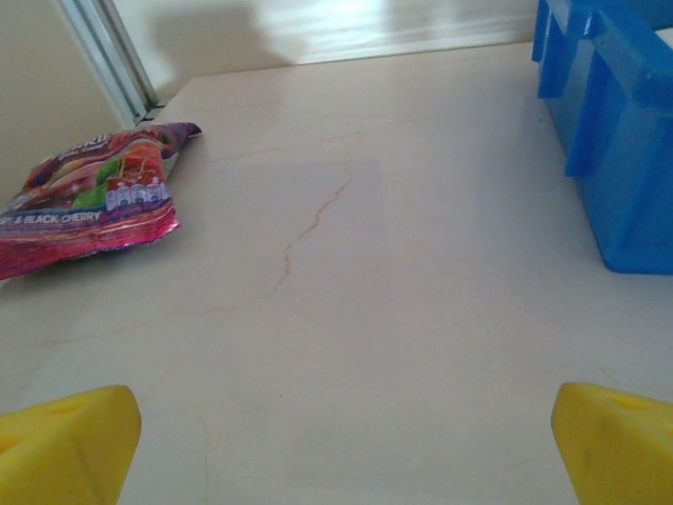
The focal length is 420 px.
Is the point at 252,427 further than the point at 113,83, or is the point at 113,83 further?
the point at 113,83

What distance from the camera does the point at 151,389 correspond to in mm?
186

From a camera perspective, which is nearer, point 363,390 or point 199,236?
point 363,390

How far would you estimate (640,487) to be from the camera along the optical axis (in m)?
0.068

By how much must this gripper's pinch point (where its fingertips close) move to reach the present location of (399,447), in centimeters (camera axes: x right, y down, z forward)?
(2.1, 3.8, 5.9)

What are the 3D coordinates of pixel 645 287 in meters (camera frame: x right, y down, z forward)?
(0.139, 0.016, 0.184)

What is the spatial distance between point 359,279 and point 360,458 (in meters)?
0.088

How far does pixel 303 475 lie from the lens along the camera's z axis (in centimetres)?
15.1

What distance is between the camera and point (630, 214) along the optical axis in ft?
0.537

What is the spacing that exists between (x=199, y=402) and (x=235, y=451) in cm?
2.9

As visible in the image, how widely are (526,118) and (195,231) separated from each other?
246 millimetres

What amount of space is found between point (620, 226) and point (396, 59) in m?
0.309

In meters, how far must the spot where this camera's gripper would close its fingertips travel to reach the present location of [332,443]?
0.074

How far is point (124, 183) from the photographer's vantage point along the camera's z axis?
0.786 ft

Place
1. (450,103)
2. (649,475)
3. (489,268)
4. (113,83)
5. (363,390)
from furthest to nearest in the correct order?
(113,83) > (450,103) > (489,268) > (363,390) > (649,475)

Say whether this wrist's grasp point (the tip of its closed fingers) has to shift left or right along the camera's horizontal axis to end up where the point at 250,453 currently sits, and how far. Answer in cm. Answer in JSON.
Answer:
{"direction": "left", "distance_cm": 3.5}

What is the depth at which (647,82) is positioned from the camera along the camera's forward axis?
0.446 ft

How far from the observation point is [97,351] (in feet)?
0.677

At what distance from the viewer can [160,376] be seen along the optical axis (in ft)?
0.626

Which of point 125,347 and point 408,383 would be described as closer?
point 408,383

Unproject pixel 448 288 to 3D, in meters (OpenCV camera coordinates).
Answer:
(0.054, 0.018, 0.201)

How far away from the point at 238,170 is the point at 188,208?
0.159 ft

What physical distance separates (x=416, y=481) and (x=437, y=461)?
0.034 feet

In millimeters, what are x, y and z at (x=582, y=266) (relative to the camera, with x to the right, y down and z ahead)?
(118, 7, 197)

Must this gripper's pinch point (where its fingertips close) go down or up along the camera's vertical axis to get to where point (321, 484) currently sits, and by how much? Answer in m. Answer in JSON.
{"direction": "down", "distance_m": 0.049}

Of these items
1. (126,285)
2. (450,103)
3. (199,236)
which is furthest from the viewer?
(450,103)

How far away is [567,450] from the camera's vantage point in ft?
0.290
